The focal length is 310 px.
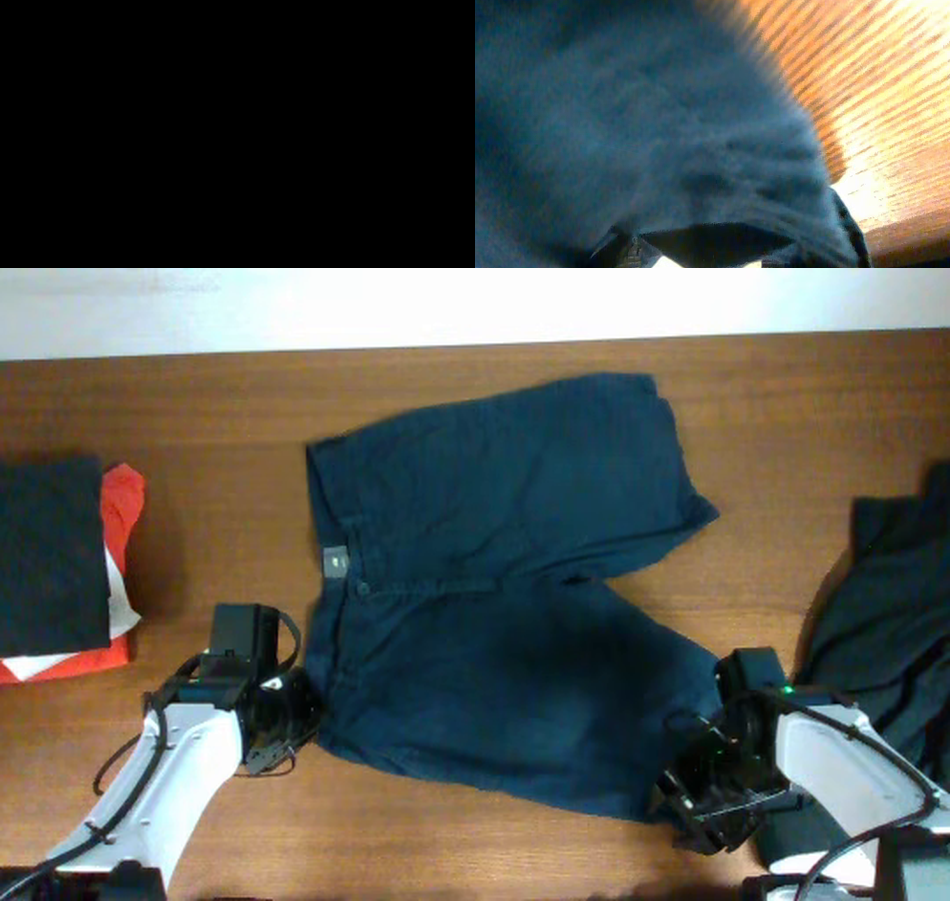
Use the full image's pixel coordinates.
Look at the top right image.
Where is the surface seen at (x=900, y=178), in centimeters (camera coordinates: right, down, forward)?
(4.2, 1.0, 7.1)

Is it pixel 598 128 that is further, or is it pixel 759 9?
pixel 598 128

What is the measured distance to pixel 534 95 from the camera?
5.8 cm

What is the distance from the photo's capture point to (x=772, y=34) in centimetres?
4.6

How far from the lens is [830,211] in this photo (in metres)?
0.080

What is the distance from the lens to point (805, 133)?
0.200ft

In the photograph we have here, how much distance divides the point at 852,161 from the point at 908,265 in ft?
0.288

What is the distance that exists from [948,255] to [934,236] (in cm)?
2.4

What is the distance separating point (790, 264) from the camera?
2.88 inches

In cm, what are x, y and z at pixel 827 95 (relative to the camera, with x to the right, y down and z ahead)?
(1.9, -0.6, 5.1)

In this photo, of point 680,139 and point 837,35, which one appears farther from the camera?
point 680,139

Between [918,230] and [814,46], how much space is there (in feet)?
0.261

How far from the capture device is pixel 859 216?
8.8 centimetres

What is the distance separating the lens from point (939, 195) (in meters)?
0.077

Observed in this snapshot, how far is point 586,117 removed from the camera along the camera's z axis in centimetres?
6.2

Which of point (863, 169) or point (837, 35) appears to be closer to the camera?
point (837, 35)
